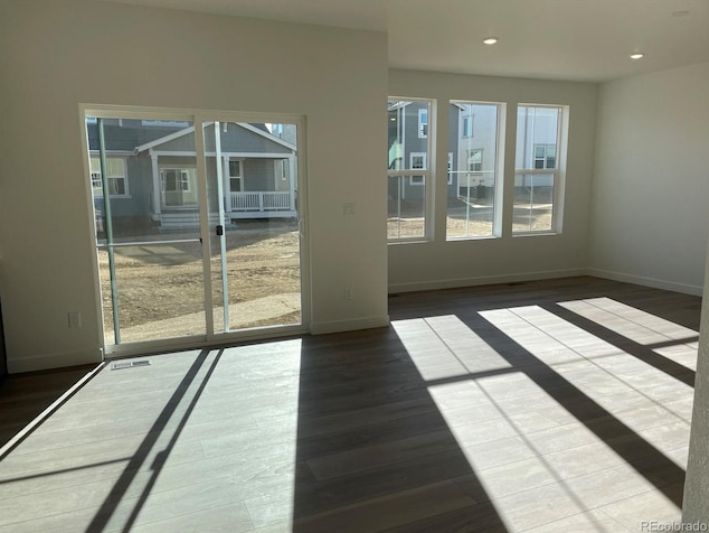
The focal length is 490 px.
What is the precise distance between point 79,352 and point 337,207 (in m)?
2.38

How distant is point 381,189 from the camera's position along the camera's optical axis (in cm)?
455

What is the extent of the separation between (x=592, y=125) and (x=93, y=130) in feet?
20.3

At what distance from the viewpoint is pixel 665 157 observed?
6043 millimetres

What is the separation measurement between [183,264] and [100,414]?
4.94 feet

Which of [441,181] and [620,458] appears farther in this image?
[441,181]

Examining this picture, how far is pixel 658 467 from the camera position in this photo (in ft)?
7.78

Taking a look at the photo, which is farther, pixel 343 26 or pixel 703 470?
pixel 343 26

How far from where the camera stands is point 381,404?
309 cm

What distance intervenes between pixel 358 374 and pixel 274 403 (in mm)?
707

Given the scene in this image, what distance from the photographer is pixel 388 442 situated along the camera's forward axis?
8.65 ft

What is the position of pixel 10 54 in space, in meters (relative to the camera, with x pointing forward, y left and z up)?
(3.41, 2.38, 1.47)

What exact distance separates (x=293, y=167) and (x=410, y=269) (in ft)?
7.90

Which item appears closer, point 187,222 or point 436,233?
point 187,222

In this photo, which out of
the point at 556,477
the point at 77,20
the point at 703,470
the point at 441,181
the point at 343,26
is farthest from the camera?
the point at 441,181

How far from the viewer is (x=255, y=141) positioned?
166 inches

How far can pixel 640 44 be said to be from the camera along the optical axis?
4789 millimetres

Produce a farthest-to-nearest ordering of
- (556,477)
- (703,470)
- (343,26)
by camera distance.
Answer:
(343,26) → (556,477) → (703,470)

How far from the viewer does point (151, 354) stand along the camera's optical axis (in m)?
4.03

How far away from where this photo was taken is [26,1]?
11.1ft

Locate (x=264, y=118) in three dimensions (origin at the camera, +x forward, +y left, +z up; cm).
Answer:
(419, 76, 126)

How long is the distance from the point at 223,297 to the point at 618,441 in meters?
3.13

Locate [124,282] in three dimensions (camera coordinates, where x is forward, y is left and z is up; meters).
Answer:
(4.04, 1.88, -0.13)
